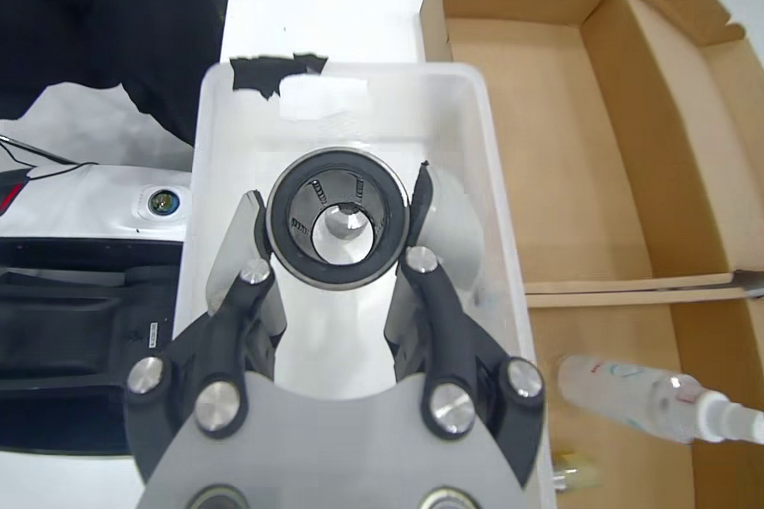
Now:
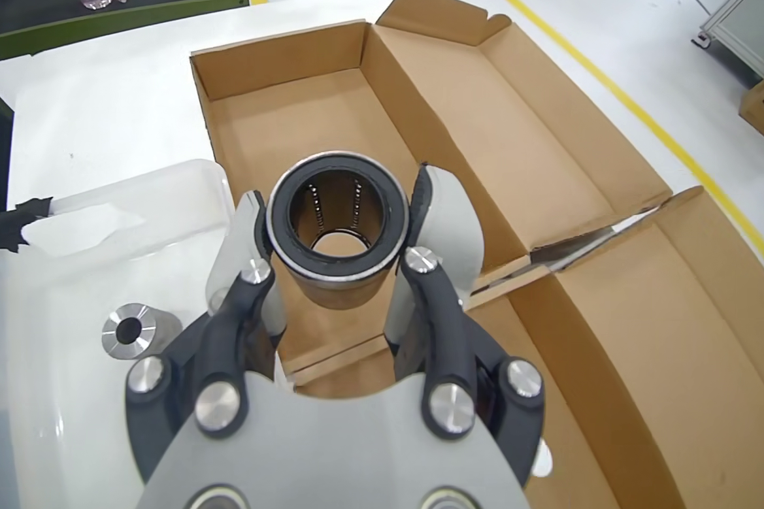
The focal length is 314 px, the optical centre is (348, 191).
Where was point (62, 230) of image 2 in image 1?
[312, 92]
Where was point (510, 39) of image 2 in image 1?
[737, 53]
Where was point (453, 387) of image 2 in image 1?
on the gripper
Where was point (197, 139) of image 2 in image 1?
[403, 49]
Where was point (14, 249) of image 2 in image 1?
[267, 95]
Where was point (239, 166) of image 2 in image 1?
hidden
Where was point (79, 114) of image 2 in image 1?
out of view
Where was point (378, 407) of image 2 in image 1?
on the gripper
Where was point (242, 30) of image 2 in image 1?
out of view
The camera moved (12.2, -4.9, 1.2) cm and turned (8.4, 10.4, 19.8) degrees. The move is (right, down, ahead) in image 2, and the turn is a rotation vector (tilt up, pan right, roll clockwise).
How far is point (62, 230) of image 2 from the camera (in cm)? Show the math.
Match in image 1: (312, 92)
Lens distortion: too large to triangulate
Depth by eye: about 22.3 cm
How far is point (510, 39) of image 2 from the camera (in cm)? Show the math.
Match in image 1: (737, 53)
Lens distortion: too large to triangulate
Depth by eye: about 44.5 cm
